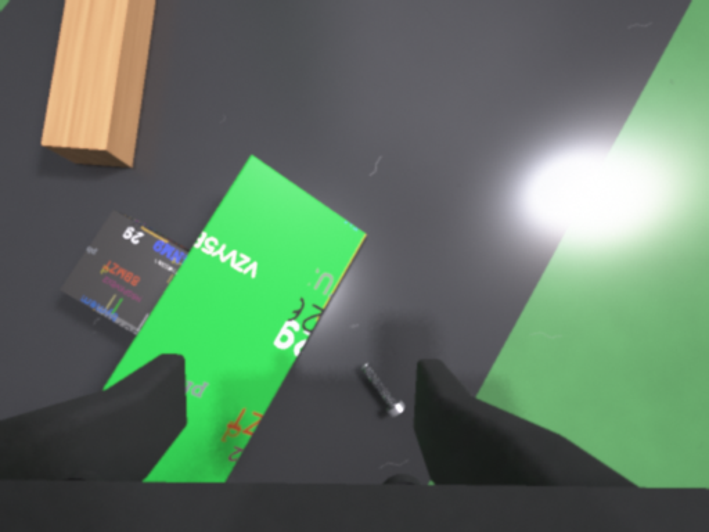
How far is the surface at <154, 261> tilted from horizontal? 0 degrees
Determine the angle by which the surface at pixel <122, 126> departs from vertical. 0 degrees
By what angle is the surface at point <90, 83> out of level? 0 degrees
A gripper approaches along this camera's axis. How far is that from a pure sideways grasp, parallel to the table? 83 degrees
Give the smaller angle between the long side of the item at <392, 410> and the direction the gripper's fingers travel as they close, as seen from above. 52 degrees
